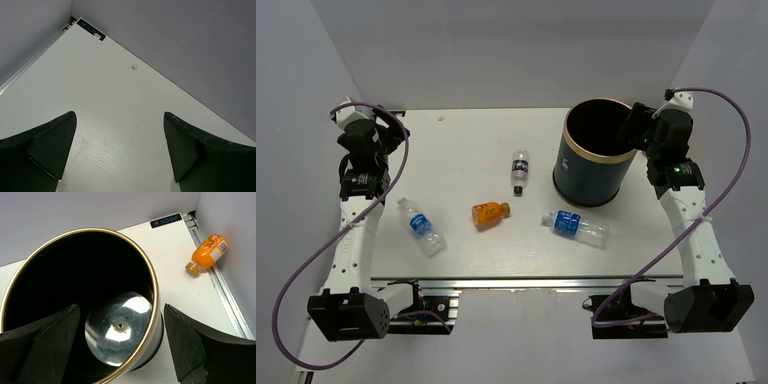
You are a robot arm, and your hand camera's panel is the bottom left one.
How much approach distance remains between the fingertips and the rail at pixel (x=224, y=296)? 18.6 centimeters
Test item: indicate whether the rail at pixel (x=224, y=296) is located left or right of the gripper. Right
